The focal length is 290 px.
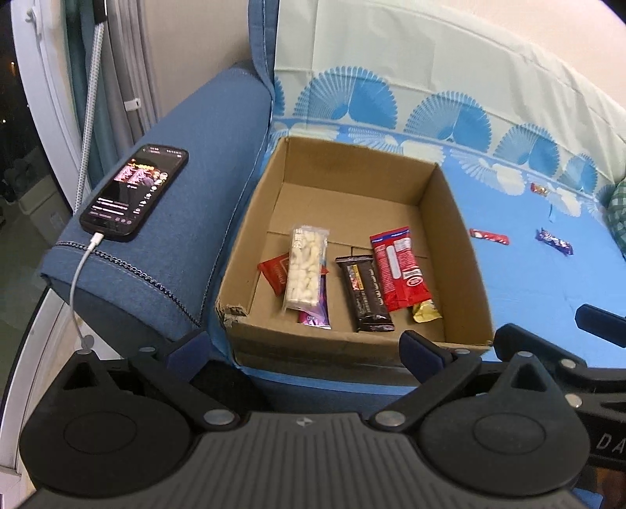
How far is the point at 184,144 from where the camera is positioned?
1.223ft

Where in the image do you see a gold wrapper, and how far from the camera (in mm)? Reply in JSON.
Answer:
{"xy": [426, 313], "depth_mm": 356}

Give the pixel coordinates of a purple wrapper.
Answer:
[315, 319]

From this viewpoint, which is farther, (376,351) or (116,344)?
(116,344)

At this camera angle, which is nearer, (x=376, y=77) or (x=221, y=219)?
(x=221, y=219)

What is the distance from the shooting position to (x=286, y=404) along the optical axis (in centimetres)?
35.5

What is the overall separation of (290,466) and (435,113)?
82.9 centimetres

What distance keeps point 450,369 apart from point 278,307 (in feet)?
0.97

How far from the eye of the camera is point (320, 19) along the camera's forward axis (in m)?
0.53

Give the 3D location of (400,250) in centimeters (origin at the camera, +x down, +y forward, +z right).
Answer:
(-1.7, 40.9, 13.6)

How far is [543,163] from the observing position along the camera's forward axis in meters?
0.67

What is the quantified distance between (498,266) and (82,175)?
982 mm

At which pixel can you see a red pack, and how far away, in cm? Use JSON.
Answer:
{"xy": [398, 269], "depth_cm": 39.2}

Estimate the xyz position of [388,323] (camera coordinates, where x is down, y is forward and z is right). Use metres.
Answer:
(0.077, 0.353, 0.104)

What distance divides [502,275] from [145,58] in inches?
46.66

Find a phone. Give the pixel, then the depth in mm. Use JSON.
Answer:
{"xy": [135, 192], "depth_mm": 280}

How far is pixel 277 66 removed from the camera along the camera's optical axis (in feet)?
1.99

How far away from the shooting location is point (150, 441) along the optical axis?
4.6 cm

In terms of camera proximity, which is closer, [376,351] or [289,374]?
[376,351]

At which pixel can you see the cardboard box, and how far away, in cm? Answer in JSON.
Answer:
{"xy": [465, 243], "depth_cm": 34.3}

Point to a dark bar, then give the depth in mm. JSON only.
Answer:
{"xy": [366, 299], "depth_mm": 366}

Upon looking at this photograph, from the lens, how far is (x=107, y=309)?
0.23 meters

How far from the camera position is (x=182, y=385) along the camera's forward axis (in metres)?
0.07
